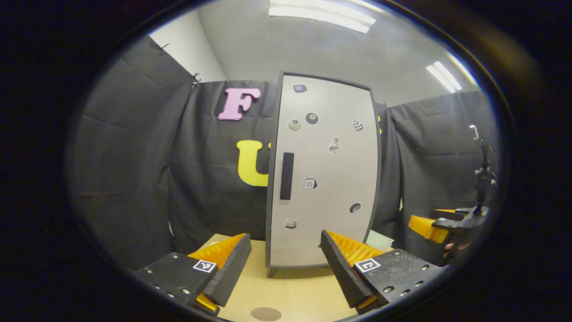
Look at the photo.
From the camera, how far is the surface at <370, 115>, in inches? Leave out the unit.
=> 17.3
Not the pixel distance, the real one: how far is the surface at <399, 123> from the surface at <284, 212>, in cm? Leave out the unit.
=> 126.1
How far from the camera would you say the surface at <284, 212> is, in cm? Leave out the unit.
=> 39.9
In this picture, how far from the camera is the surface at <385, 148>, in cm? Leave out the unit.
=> 95.9
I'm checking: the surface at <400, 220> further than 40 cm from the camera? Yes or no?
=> Yes.
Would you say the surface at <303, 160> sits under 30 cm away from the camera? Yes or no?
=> No.
